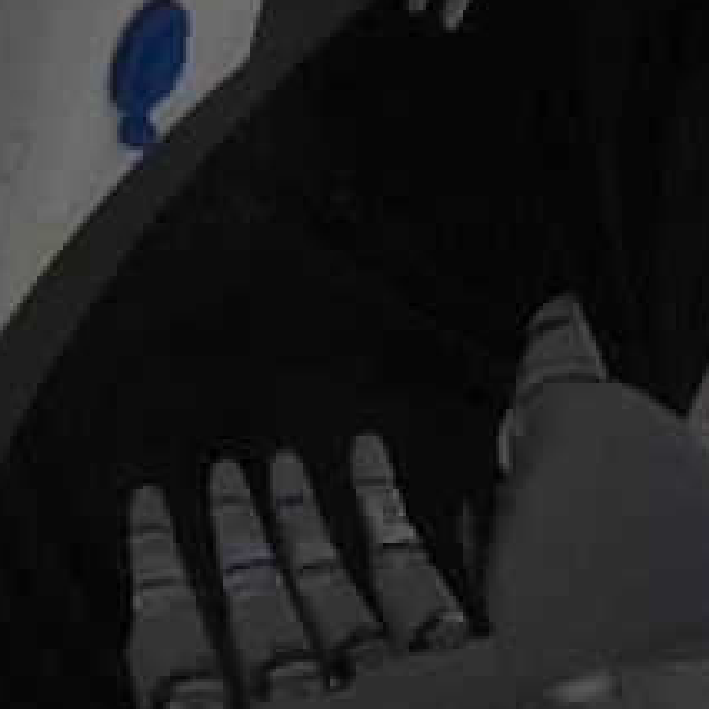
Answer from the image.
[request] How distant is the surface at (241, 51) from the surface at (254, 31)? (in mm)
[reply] It comes to 21 mm.
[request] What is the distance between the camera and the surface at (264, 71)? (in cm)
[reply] The depth is 48.8 cm.
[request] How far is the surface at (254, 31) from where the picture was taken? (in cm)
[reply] 40.0 cm, roughly.
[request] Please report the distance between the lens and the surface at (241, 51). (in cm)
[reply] Somewhere near 39.8 cm.
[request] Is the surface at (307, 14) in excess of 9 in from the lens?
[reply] Yes.
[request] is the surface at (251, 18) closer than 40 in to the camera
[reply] Yes.
